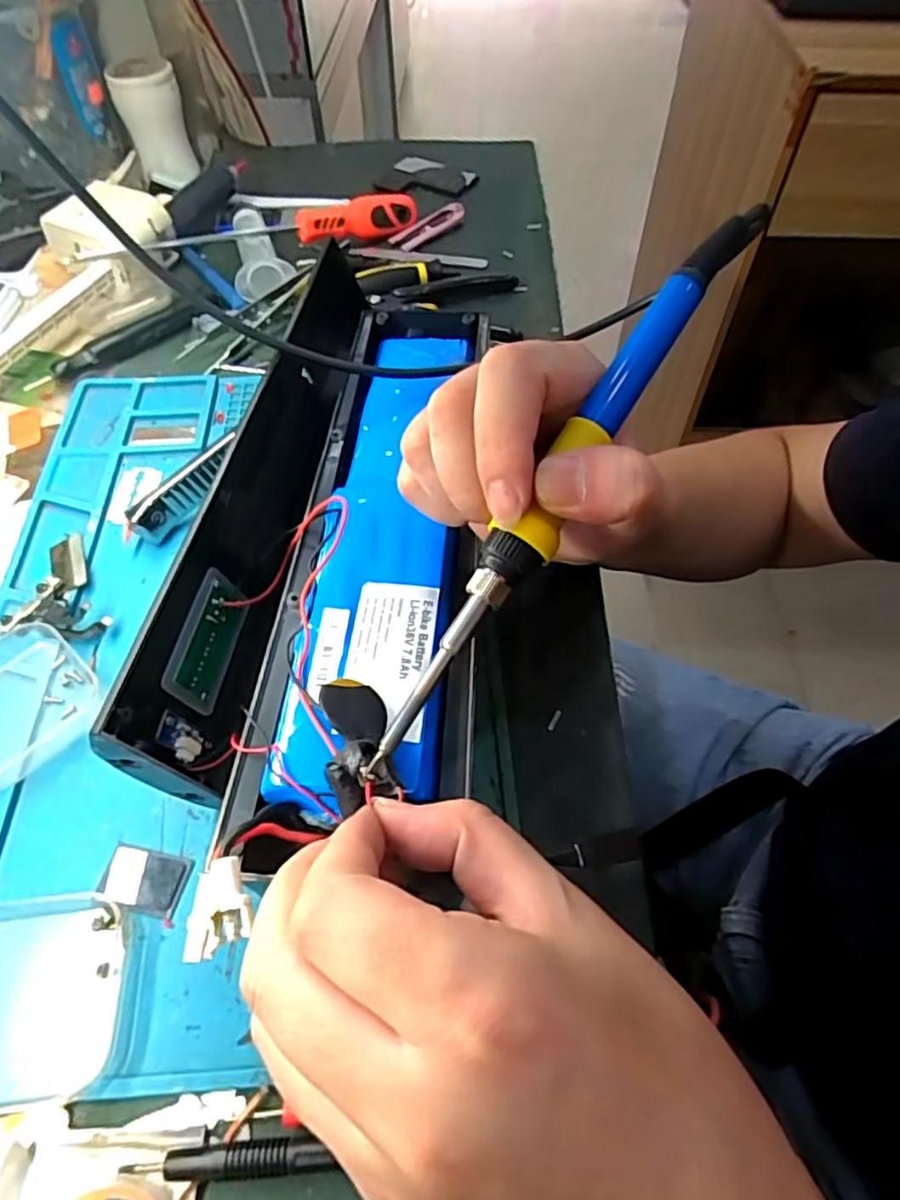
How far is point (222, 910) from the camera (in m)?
0.182
